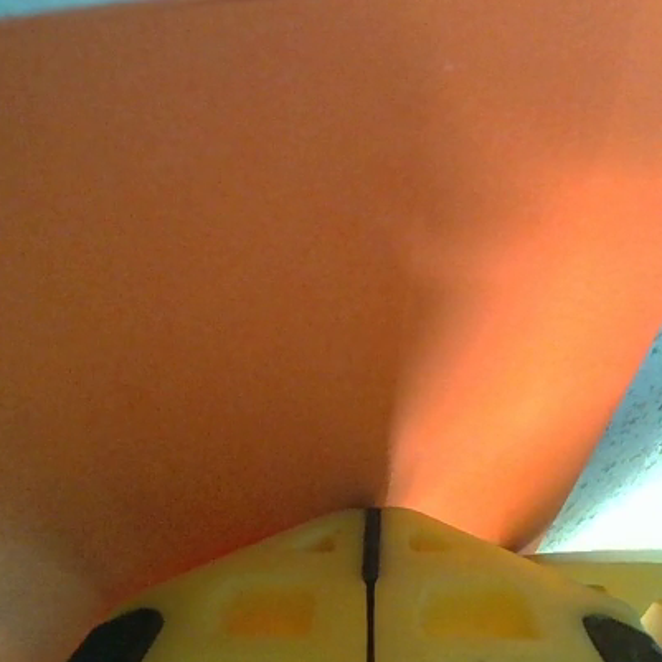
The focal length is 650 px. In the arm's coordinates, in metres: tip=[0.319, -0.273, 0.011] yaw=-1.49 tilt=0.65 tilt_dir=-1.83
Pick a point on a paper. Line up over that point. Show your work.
Paper: pixel (297, 226)
Where the gripper would land: (360, 530)
Error right in the image ≈ -0.007 m
Error up in the image ≈ 0.055 m
Image right, in the arm's axes = (cos(yaw), sin(yaw)) = (cos(-1.49), sin(-1.49)) = (0.081, -0.997)
Image up, in the arm's axes = (-sin(yaw), cos(yaw)) = (0.997, 0.081)
Move = error right × image right + error up × image up = -0.007 × (0.081, -0.997) + 0.055 × (0.997, 0.081) = (0.054, 0.011) m
Goal = tip + move = (0.319, -0.273) + (0.054, 0.011) = (0.373, -0.262) m
Length of the move = √(0.054² + 0.011²) = 0.055 m
Lined up before the move (within 0.02 m)? 0.055 ≥ 0.02, so no
